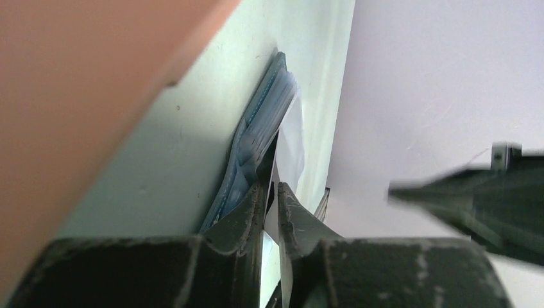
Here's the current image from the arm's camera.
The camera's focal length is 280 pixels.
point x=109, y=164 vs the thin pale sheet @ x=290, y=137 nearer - Point x=109, y=164.
